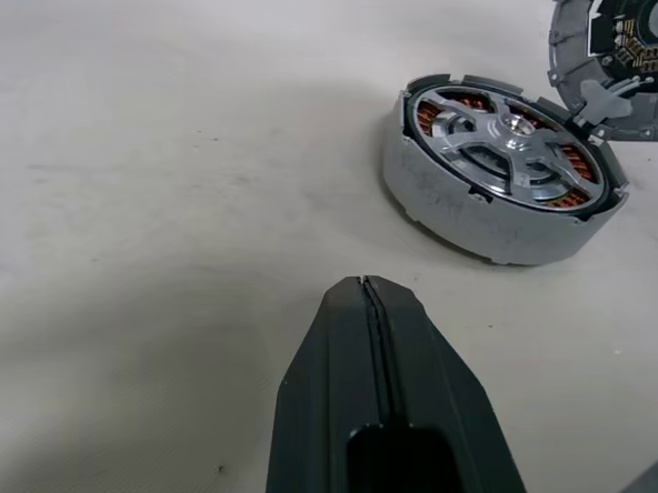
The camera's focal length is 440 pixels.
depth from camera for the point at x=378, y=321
73 mm
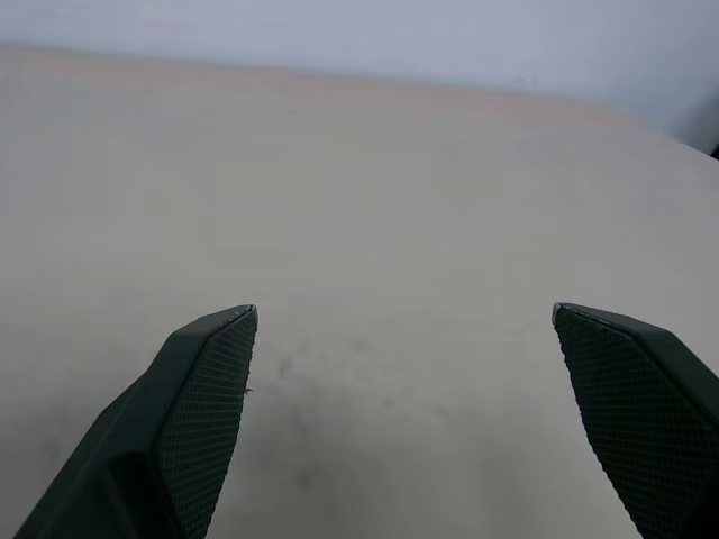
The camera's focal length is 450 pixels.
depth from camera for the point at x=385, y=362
180 mm
